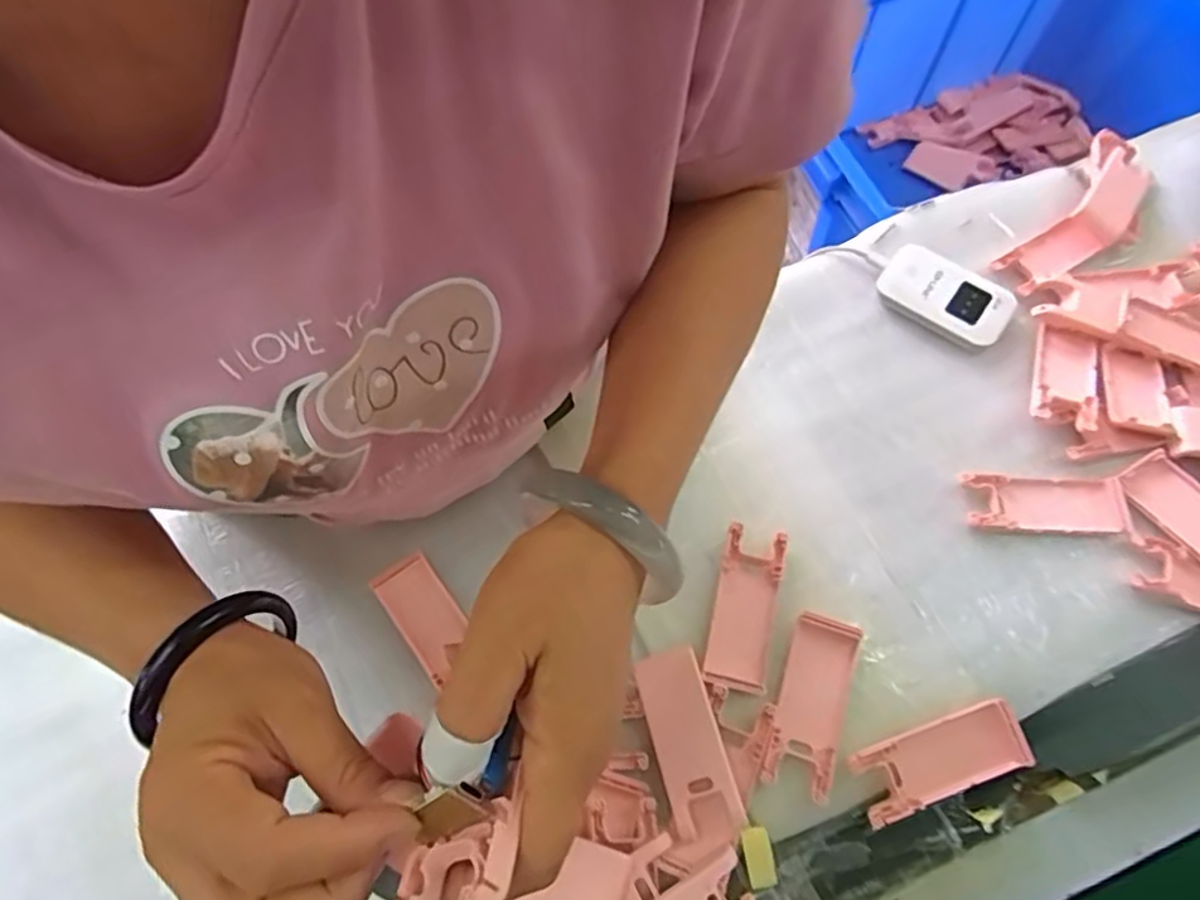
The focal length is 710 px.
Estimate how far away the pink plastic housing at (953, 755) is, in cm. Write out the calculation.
Endpoints: (866, 814), (1030, 747)
Real size ≈ 10.3 cm
Size in pixels = √((1030 − 866)² + (814 − 747)²) = 177 px
Depth = focal length × real size ÷ size in pixels = 710 × 10.3 ÷ 177 = 41.3 cm
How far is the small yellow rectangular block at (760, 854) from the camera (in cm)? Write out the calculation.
Endpoints: (750, 824), (766, 890)
Real size ≈ 3.8 cm
Size in pixels = √((766 − 750)² + (890 − 824)²) = 68 px
Depth = focal length × real size ÷ size in pixels = 710 × 3.8 ÷ 68 = 39.7 cm
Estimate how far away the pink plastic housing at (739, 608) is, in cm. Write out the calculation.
Endpoints: (739, 522), (712, 684)
Real size ≈ 10.4 cm
Size in pixels = √((739 − 712)² + (684 − 522)²) = 164 px
Depth = focal length × real size ÷ size in pixels = 710 × 10.4 ÷ 164 = 45.0 cm
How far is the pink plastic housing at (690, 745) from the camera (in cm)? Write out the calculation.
Endpoints: (665, 651), (714, 839)
Real size ≈ 11.3 cm
Size in pixels = √((714 − 665)² + (839 − 651)²) = 194 px
Depth = focal length × real size ÷ size in pixels = 710 × 11.3 ÷ 194 = 41.4 cm
